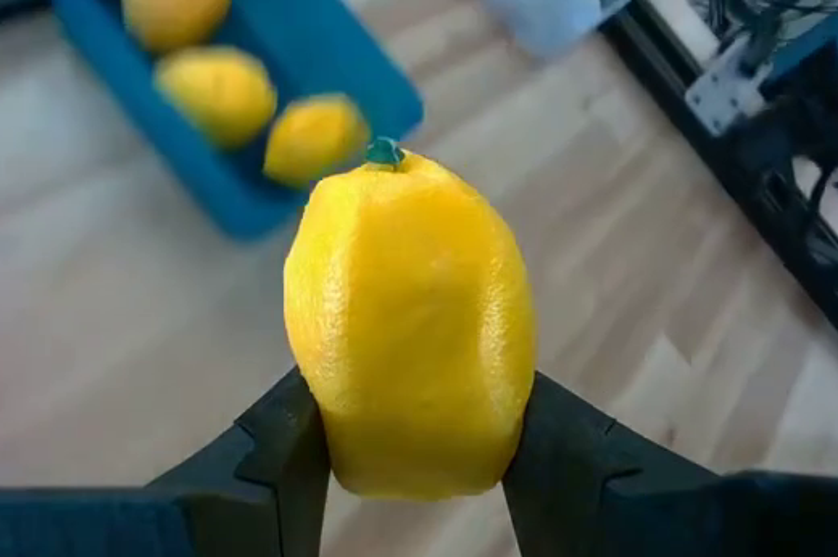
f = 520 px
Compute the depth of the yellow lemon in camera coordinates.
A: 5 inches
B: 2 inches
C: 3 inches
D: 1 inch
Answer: C
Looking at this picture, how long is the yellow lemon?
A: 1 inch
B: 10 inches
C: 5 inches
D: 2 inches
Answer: D
